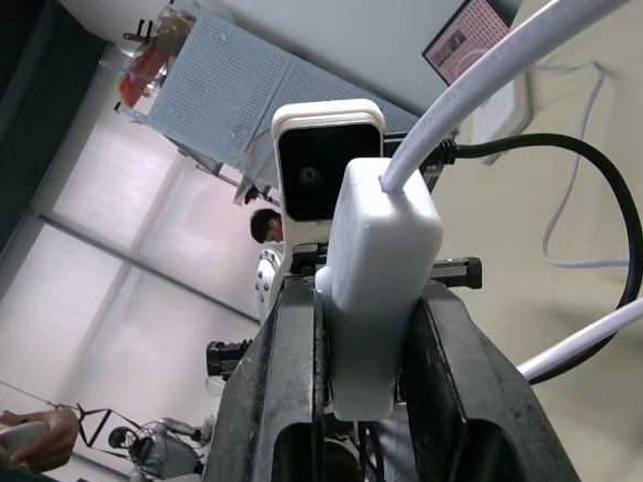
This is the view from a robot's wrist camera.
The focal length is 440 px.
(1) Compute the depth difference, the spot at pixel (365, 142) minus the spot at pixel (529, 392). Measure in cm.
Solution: My estimate is 11.4 cm.
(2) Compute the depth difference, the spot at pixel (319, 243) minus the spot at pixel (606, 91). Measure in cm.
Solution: My estimate is -19.3 cm.
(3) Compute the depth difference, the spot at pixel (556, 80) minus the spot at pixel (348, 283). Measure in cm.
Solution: My estimate is 40.6 cm.
